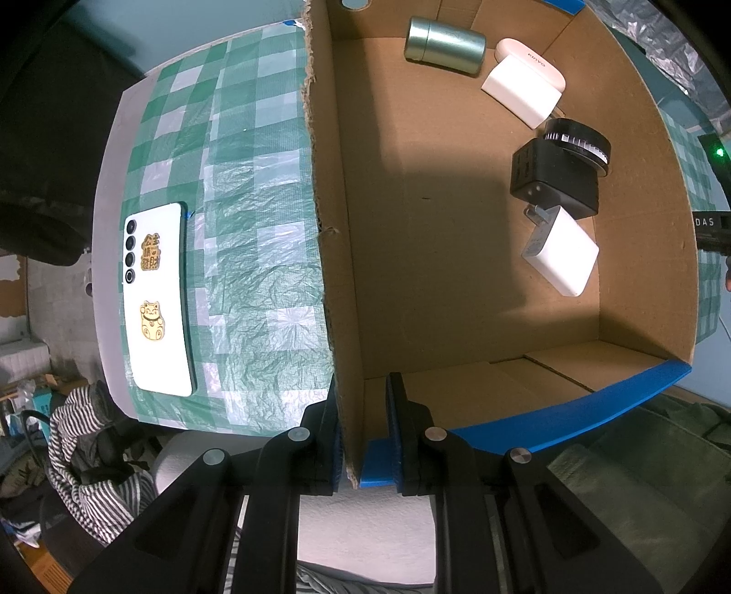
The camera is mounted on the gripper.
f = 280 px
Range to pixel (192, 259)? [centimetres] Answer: Somewhere near 18.4 cm.
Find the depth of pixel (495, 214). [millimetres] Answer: Looks like 179 mm.
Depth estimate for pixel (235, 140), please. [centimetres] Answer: Looks like 17.6 cm.
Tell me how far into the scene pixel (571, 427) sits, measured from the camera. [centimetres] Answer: I'd say 8.3 cm.
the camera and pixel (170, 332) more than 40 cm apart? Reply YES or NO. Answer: NO.
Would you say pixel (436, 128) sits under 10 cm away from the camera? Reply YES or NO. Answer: NO.
